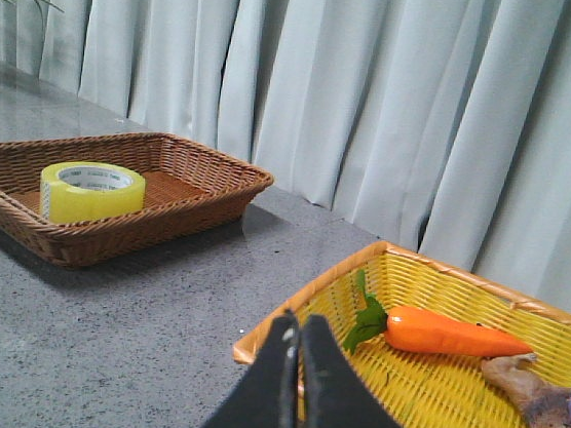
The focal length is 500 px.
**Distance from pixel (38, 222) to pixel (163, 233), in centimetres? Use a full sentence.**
The distance separating pixel (163, 233) and pixel (38, 222) is roughly 14.1cm.

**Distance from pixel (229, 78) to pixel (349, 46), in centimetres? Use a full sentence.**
The distance separating pixel (349, 46) and pixel (229, 78) is roughly 23.7cm.

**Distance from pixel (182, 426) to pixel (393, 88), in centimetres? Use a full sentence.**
The distance separating pixel (393, 88) and pixel (182, 426) is roughly 50.6cm.

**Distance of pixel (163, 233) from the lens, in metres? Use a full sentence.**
Measured from the camera, pixel (163, 233) is 0.570m away.

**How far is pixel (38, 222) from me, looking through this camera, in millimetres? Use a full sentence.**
The camera sees pixel (38, 222) at a depth of 457mm.

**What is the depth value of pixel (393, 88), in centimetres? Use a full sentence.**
Pixel (393, 88) is at a depth of 68.2cm.

